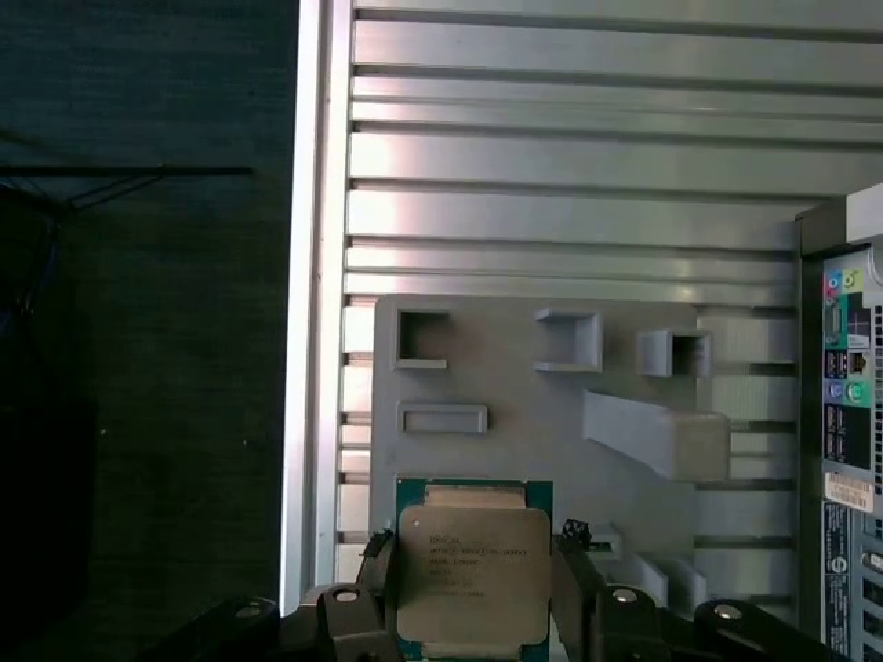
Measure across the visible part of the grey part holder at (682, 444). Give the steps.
True size ~ 2.8 cm
Edge pixels: (650, 467), (660, 406)
Size in pixels = sqrt((660 - 650)**2 + (467 - 406)**2) = 62 px
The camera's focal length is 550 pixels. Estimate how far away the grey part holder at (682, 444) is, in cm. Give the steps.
Depth = focal length * true size / size in pixels = 550 * 2.8 / 62 = 24.8 cm
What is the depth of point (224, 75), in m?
1.216
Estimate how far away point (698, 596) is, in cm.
32.9
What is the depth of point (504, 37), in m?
0.377
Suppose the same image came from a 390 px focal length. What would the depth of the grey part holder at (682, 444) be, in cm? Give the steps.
Depth = focal length * true size / size in pixels = 390 * 2.8 / 62 = 17.6 cm
